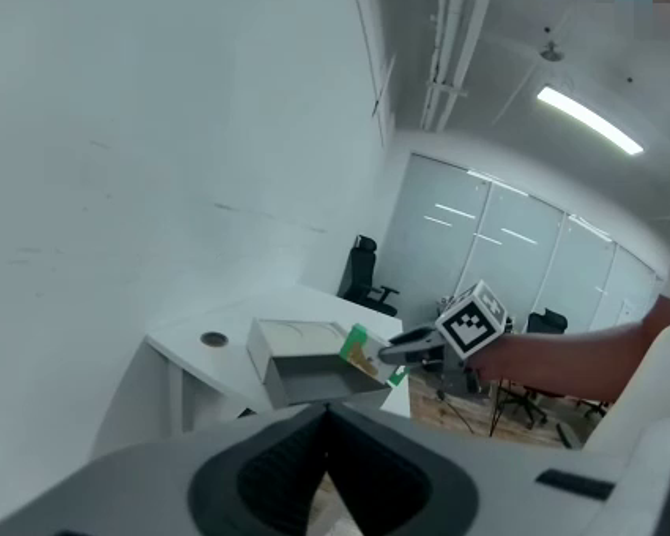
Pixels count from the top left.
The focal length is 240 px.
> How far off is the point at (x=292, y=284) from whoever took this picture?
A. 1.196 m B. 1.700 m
A
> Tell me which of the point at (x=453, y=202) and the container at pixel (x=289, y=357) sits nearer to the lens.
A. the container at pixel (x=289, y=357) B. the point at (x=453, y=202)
A
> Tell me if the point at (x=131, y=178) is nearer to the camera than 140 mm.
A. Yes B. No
B
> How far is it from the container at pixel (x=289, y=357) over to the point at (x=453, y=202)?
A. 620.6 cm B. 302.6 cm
B
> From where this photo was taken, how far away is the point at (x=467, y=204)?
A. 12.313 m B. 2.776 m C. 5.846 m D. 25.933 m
B
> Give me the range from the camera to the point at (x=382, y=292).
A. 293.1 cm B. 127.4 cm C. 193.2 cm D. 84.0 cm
A
